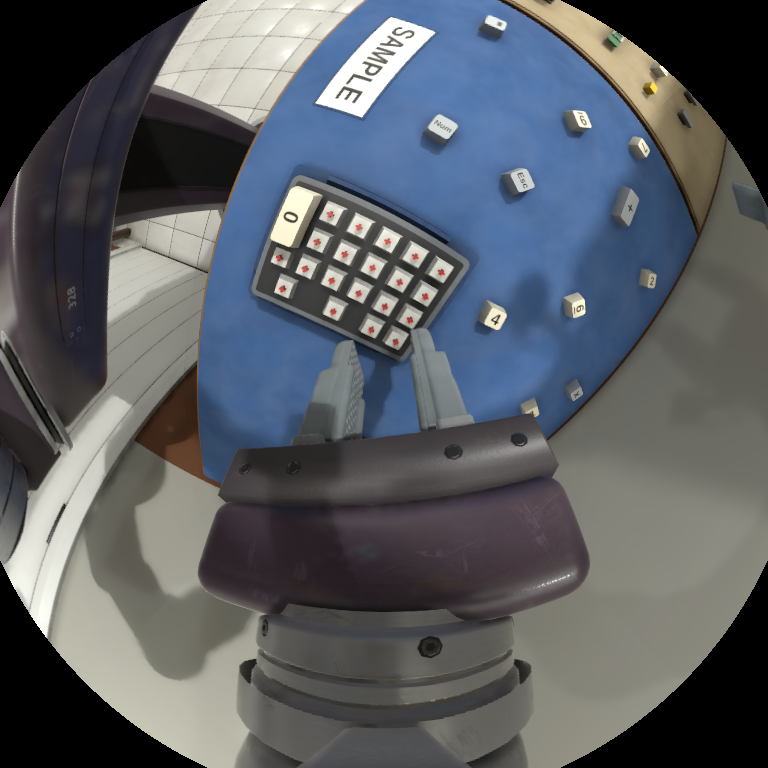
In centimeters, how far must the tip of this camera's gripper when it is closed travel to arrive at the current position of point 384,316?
3.5

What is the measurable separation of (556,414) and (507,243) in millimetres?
207

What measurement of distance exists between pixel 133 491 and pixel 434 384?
0.530 meters

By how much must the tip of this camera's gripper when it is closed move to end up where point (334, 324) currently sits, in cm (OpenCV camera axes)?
(-3.6, -2.5, 2.3)

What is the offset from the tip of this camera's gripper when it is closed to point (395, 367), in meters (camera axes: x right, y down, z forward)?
(0.009, 0.003, 0.068)

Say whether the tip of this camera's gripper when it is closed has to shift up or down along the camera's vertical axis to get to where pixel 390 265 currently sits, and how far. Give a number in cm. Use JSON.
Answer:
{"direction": "up", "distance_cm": 5.8}

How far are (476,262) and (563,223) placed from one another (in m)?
0.087

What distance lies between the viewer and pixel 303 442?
0.276 ft

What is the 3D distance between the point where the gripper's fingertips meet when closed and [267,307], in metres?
0.111

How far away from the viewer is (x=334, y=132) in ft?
0.354

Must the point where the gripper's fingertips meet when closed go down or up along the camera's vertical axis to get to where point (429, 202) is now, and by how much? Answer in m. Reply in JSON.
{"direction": "up", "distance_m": 0.105}

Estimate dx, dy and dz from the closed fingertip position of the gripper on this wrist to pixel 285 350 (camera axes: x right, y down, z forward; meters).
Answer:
(-0.087, -0.012, 0.058)

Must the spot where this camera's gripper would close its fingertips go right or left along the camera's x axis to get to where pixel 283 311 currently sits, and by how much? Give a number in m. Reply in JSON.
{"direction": "left", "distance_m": 0.082}

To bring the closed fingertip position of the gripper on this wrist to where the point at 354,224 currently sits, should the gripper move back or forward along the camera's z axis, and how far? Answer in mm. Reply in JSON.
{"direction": "back", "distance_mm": 23}

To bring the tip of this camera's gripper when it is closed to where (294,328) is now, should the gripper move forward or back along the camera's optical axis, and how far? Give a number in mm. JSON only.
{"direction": "forward", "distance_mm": 46}

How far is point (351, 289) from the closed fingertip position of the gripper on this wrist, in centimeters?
4.8

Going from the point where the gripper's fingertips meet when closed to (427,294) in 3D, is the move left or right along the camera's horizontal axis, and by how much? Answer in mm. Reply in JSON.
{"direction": "right", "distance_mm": 26}

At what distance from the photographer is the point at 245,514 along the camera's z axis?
0.053 m

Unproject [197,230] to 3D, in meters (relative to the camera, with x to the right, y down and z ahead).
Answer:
(-0.806, -0.663, 0.749)

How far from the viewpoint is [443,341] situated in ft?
0.669
